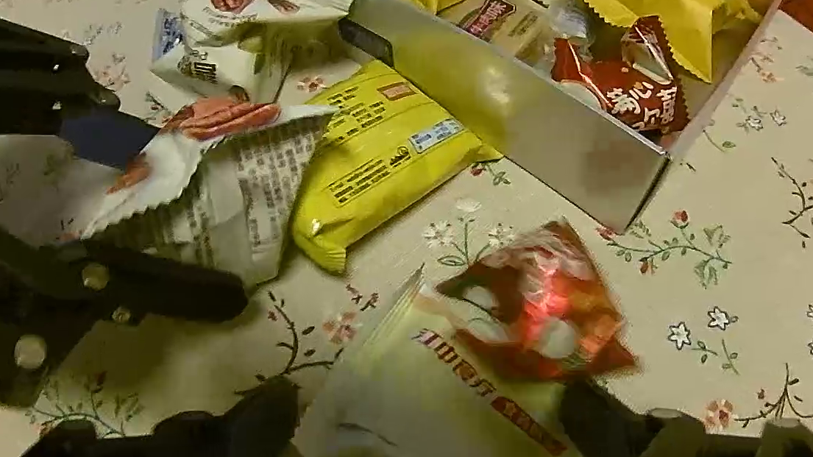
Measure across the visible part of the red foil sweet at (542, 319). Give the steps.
Real size ≈ 3.9 cm
Edges: (478, 353), (606, 286)
Size in pixels = √((606 − 478)² + (353 − 286)²) = 144 px
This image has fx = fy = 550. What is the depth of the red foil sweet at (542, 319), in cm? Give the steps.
Distance = focal length × real size / size in pixels = 550 × 3.9 / 144 = 14.9 cm
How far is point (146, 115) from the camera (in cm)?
22.2
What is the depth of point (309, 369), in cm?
16.4
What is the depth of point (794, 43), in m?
0.25
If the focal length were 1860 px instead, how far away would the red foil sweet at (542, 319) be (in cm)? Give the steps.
Distance = focal length × real size / size in pixels = 1860 × 3.9 / 144 = 50.4 cm
